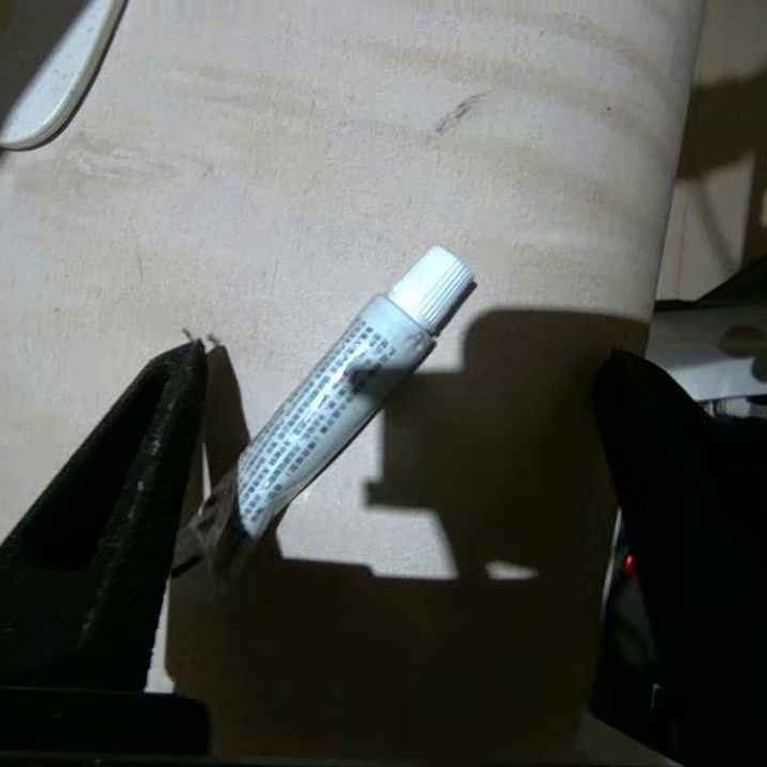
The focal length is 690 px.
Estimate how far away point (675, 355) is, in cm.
59.8
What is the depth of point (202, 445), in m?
0.130
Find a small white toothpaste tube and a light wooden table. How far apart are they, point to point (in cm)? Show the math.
Small white toothpaste tube: at (342, 405), depth ~ 11.6 cm
Light wooden table: at (406, 140), depth ~ 12.7 cm
Offset in the image plane ~ 5.0 cm
Depth offset = 12.7 - 11.6 = 1.1 cm
Distance = sqrt(offset in the image plane**2 + depth offset**2) = sqrt(5.0**2 + 1.1**2) = 5.1 cm
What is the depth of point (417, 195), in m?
0.126
